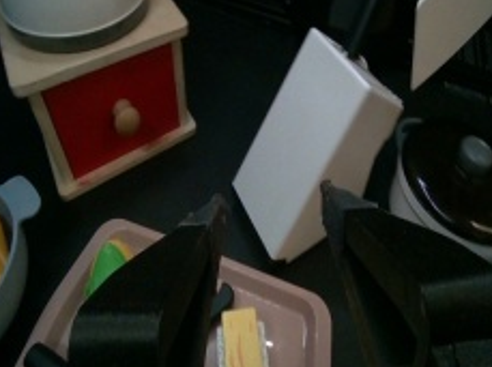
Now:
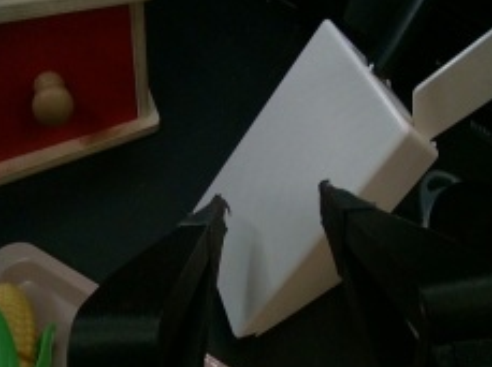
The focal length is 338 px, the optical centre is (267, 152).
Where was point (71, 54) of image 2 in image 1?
[136, 84]
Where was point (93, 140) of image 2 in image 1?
[151, 147]
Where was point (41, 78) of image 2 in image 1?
[119, 104]
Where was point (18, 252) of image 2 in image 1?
[117, 224]
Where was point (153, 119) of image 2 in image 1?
[191, 125]
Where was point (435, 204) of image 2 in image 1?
[404, 139]
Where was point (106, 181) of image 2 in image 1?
[164, 174]
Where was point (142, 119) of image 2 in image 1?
[183, 126]
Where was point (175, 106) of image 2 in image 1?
[205, 114]
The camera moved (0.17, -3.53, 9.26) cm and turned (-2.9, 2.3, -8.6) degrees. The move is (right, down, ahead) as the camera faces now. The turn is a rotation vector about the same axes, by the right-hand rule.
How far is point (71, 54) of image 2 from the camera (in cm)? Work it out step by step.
Same point in image 1: (136, 84)
Lens distortion: small, but non-square pixels can throw off triangulation
Depth ≈ 22.5 cm
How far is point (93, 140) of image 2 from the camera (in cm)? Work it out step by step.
Same point in image 1: (151, 147)
Lens distortion: small
Without the rotation = (151, 147) rotated by (2.9, -2.3, 8.6) degrees = (139, 111)
Parallax in x = 139 - 93 = 46 px
Pixels from centre = 139 - 267 = -128 px
Depth = (focal length * move right - pixels from centre * move ahead) / parallax = (338 * 0.17 - (-128) * 9.26) / 46 = (57.46 - (-1185.28)) / 46 = 1242.74 / 46 = 27.0 cm
